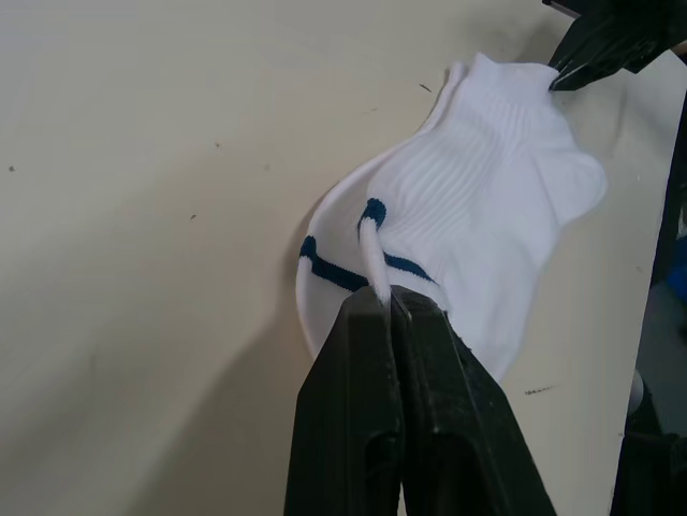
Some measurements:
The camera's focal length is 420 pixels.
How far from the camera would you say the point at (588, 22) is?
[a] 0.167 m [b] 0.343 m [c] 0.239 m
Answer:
c
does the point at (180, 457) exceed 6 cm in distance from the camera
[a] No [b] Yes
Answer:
b
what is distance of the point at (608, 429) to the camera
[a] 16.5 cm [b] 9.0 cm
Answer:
a
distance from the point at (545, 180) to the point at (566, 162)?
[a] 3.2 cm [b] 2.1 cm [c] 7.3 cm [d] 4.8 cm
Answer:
b
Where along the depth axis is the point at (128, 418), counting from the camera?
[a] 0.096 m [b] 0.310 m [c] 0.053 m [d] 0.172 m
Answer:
a
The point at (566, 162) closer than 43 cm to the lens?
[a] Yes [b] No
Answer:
a
